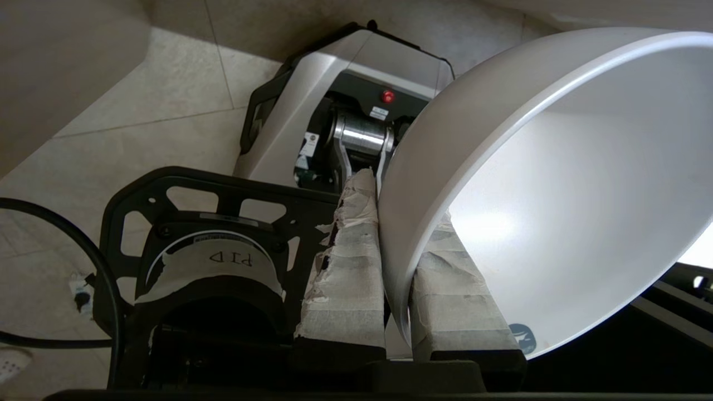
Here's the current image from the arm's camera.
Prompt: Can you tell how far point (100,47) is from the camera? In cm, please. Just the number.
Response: 54.2

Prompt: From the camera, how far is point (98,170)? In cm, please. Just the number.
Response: 99.4

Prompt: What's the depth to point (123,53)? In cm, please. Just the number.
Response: 66.5

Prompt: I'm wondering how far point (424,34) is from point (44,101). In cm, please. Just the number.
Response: 90.6

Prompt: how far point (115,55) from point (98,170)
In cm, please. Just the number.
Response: 50.6

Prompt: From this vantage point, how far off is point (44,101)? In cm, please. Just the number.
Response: 41.5

